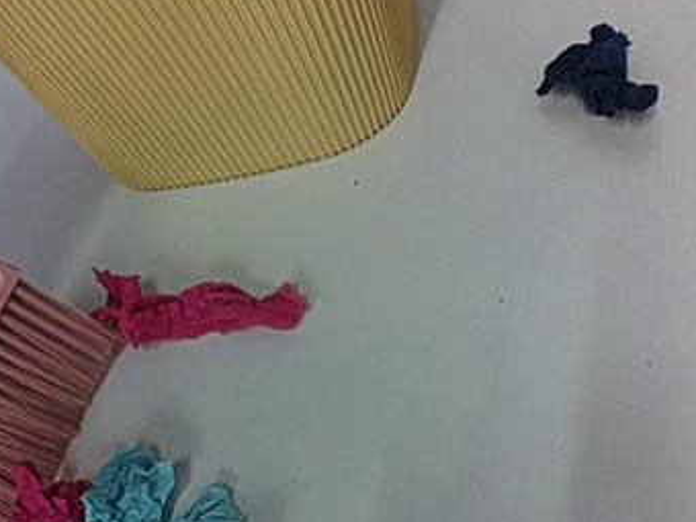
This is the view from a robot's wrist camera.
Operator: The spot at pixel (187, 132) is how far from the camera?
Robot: 347 millimeters.
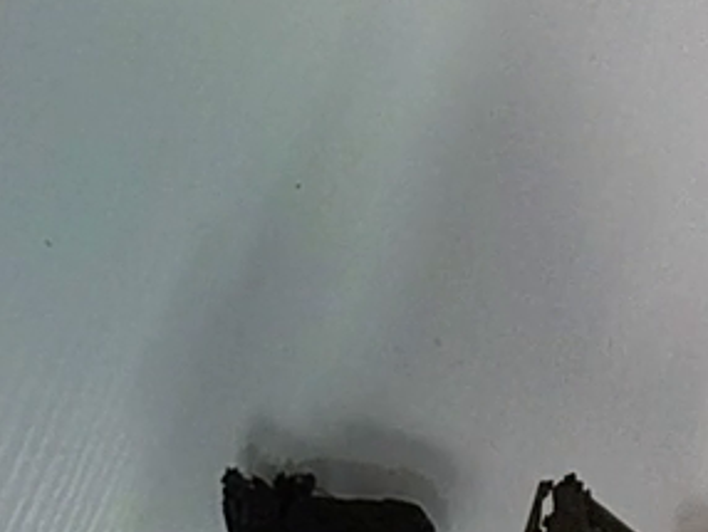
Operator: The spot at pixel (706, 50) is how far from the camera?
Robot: 233 millimeters.
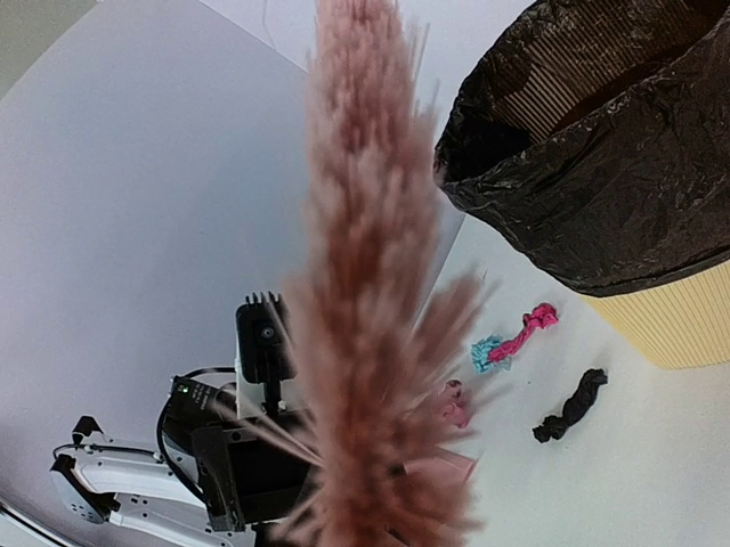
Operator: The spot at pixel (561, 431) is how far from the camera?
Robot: 360 millimeters.
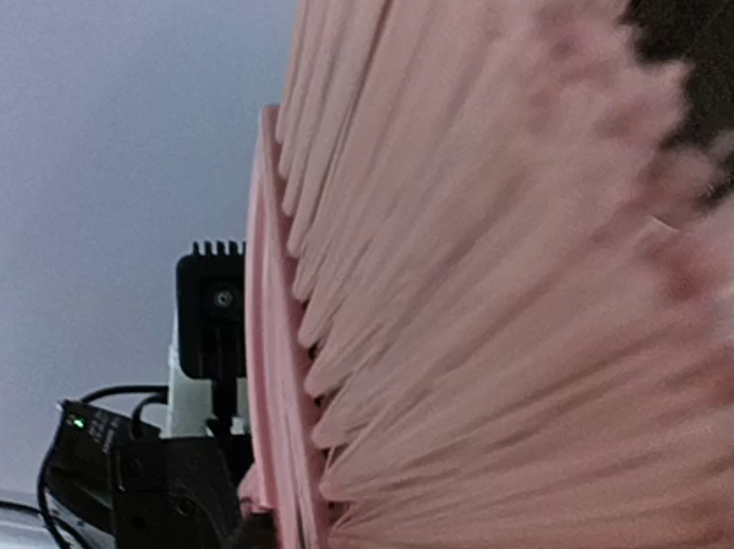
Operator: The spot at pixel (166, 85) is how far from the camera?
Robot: 673 millimeters.
